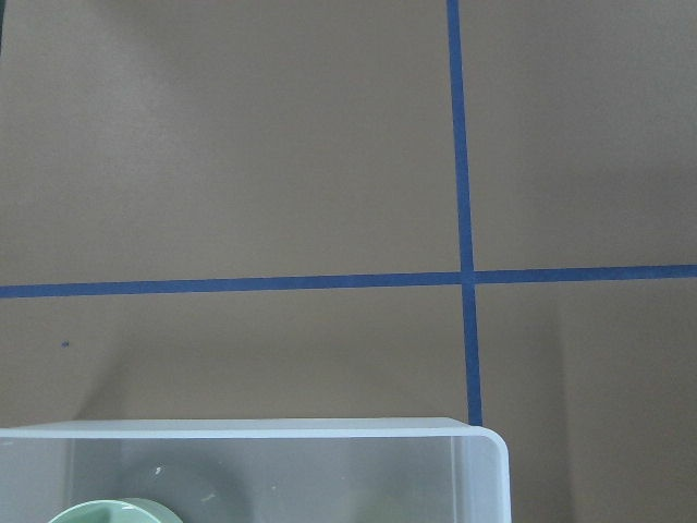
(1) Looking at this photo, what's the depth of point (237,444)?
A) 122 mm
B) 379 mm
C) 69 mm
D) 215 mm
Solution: B
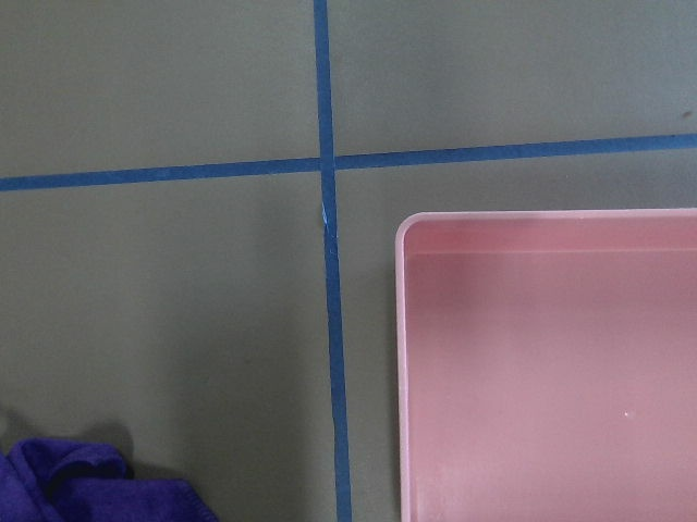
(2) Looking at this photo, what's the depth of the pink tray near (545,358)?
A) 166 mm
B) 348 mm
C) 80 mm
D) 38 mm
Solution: B
